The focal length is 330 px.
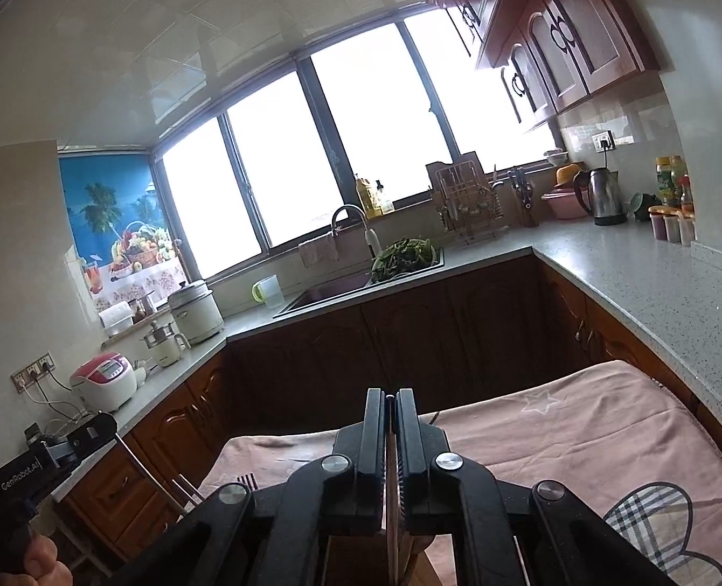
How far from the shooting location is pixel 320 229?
78.44 inches

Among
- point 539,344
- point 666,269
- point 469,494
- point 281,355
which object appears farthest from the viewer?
point 281,355

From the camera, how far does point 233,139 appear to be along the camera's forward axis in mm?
1988

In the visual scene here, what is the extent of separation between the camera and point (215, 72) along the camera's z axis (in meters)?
1.577

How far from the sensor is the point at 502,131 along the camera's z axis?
161.8 centimetres

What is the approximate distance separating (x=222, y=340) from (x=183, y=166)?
58.91 inches

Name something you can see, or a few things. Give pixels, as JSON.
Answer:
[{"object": "slim dark stick", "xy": [391, 535]}]

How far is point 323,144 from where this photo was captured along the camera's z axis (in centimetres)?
187.7

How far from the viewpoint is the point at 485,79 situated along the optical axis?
154.8 centimetres

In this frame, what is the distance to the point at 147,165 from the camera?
2.021 m

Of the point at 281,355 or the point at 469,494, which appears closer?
the point at 469,494

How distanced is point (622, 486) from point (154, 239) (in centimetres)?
256.0

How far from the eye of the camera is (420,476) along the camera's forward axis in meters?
0.069

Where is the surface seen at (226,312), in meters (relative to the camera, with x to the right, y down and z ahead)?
(-0.931, 0.122, 2.154)

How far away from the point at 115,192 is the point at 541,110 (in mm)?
2464

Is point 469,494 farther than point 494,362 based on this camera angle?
No

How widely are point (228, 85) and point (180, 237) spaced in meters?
1.159

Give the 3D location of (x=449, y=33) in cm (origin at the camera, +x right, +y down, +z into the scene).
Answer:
(49.6, -159.8, 151.2)
